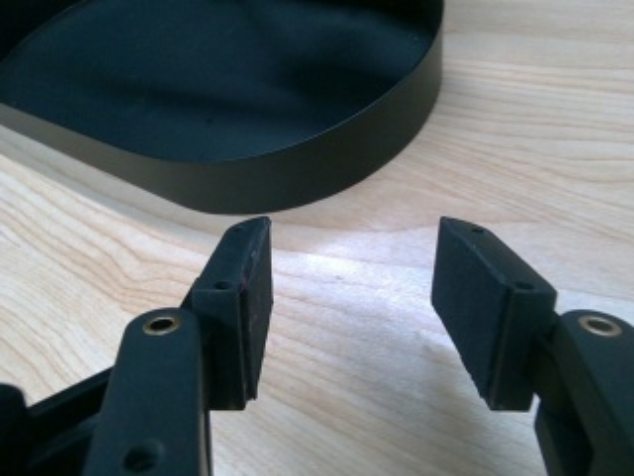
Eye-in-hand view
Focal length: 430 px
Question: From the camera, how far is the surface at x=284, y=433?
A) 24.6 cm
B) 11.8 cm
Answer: B) 11.8 cm

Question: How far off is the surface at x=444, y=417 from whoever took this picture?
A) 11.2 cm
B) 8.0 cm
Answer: A) 11.2 cm

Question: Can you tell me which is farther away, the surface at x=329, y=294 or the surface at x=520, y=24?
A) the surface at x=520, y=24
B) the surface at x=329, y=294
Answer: A) the surface at x=520, y=24

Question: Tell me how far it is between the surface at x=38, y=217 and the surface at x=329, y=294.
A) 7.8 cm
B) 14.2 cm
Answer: B) 14.2 cm

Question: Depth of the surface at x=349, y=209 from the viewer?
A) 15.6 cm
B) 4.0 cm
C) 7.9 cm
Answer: A) 15.6 cm

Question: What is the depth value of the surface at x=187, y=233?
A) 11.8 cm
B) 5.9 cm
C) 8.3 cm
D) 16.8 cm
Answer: D) 16.8 cm

